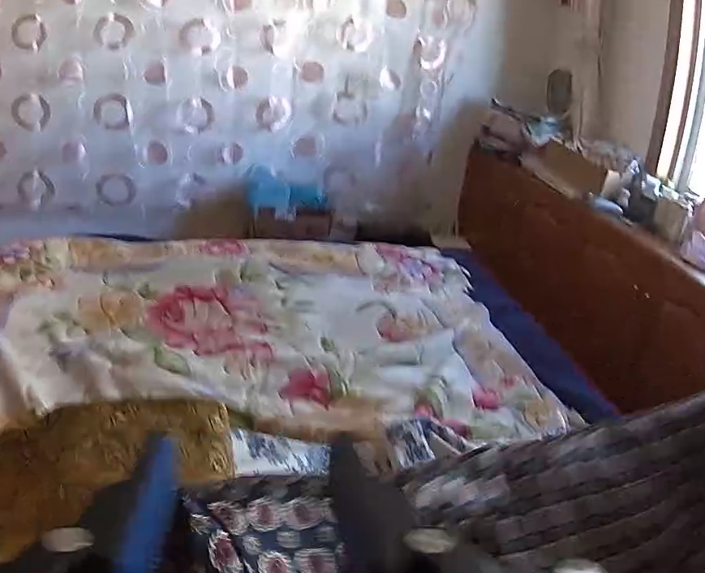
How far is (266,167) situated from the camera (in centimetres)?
186.9

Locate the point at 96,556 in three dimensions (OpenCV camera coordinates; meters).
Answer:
(-0.037, 0.041, 0.061)

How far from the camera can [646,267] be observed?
138.6cm

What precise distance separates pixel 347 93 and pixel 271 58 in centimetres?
32.5

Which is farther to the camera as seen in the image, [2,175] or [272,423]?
[2,175]

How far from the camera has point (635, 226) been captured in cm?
153.1

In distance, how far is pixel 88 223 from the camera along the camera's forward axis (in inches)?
66.50

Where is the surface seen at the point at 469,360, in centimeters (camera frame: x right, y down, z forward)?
(24.2, 14.6, 100.2)

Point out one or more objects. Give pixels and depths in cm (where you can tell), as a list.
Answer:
- cluttered wooden sideboard [628,282]: 144.8 cm
- floral quilt [222,331]: 94.8 cm
- dark navy garment [628,493]
- brown-gold cushion [100,453]: 26.0 cm

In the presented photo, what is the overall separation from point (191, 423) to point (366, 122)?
5.887 ft

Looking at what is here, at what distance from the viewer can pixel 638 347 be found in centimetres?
140.6

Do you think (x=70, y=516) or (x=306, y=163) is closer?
(x=70, y=516)

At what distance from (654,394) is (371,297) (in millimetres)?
970

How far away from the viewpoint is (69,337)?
815 millimetres

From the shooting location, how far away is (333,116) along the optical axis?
6.138ft

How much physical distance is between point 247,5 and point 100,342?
1.348 metres

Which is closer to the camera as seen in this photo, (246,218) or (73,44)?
(73,44)

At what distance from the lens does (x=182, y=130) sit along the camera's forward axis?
66.53 inches
